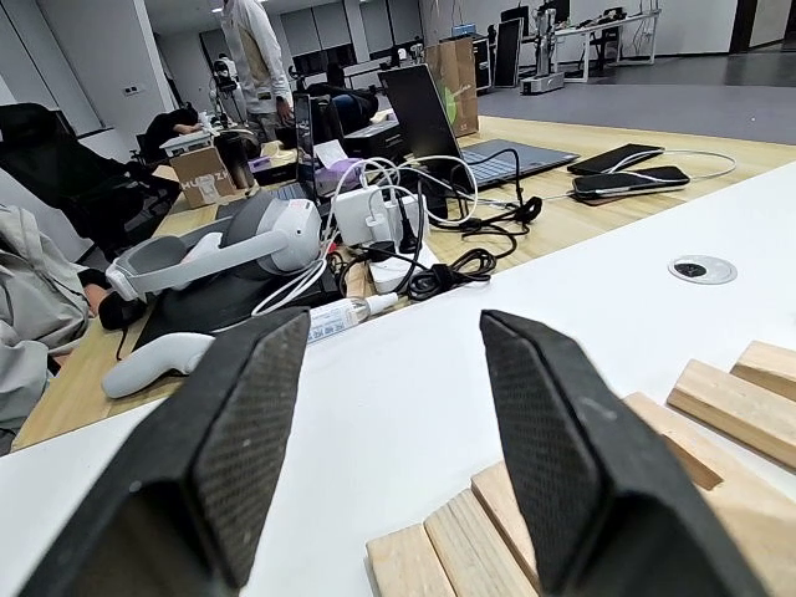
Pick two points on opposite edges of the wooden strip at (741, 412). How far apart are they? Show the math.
Actual span ~ 3.9 cm
Endpoints: (730, 436), (755, 386)
Span in the image = sqrt((755 - 730)**2 + (436 - 386)**2) = 56 px
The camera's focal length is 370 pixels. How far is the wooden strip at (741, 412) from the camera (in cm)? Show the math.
Depth = focal length * actual span / span in the image = 370 * 3.9 / 56 = 25.8 cm
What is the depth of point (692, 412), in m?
0.264
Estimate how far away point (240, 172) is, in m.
1.171
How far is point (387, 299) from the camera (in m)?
0.455
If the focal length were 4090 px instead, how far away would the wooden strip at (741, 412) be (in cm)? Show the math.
Depth = focal length * actual span / span in the image = 4090 * 3.9 / 56 = 284.8 cm
